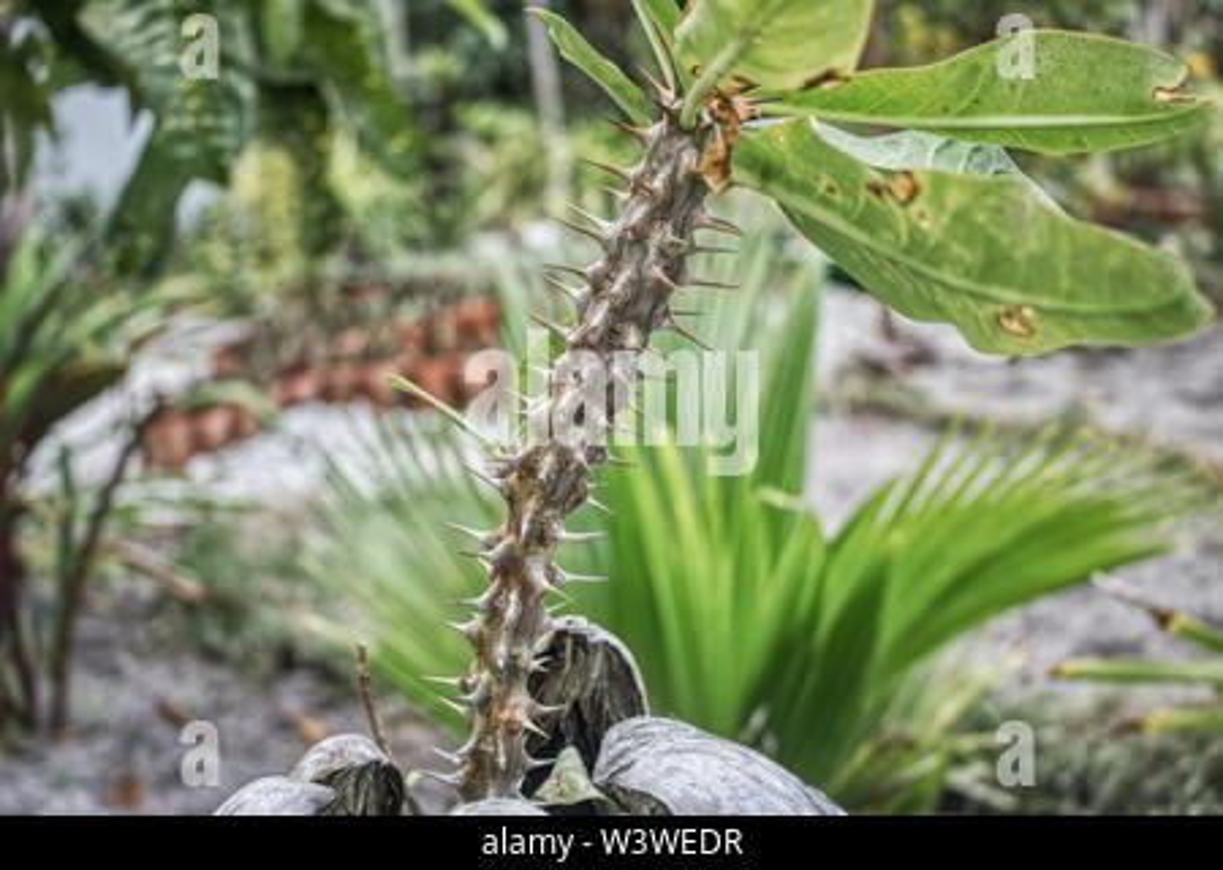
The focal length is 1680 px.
Prompt: depth of the thorny plant stalk at (577,430)
Response: 496 mm

Prompt: Estimate the camera's range to the green leaf at (974,251).
Response: 444 mm

Prompt: please estimate depth for the point at (1020,275)
Response: 437 mm

Prompt: I want to know how far the thorny plant stalk at (577,430) is from the green leaf at (974,251).
Response: 127 mm

Prompt: i need the depth for the point at (542,501)
Response: 501 mm

